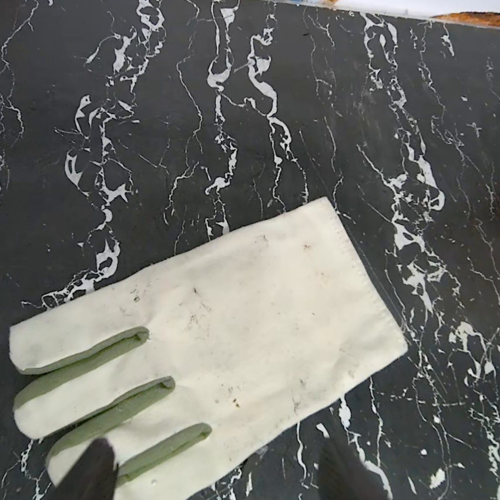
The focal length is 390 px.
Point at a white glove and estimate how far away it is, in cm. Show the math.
Position in the image: (196, 356)
Edge pixels: (81, 423), (362, 266)
Size in pixels = sqrt((362 - 81)^2 + (423 - 266)^2) = 322 px
Actual size ≈ 22.5 cm
Distance from the camera = focal length * actual size / size in pixels = 390 * 22.5 / 322 = 27.3 cm
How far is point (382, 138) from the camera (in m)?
0.367
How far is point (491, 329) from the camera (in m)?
0.319
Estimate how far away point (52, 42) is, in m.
0.342
